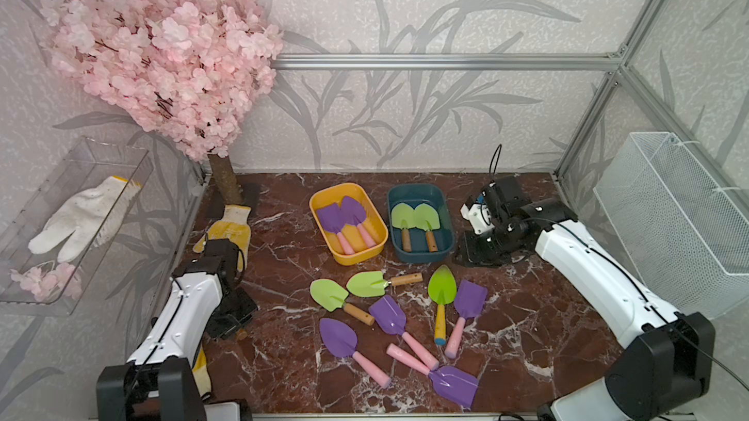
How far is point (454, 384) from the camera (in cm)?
82.1
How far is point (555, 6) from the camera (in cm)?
88.3
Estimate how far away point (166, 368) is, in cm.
42.2
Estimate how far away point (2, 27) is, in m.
0.599
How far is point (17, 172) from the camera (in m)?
0.626
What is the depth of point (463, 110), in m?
1.112
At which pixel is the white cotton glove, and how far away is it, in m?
(95, 215), 0.708 m
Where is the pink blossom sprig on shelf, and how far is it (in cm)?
(45, 281), 60.3 cm
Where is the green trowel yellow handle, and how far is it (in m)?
(441, 286), 0.971 m
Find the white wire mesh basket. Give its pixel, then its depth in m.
(692, 246), 0.637 m
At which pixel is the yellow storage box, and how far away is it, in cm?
(347, 224), 109.1 cm
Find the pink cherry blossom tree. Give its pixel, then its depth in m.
(191, 52), 0.686 m
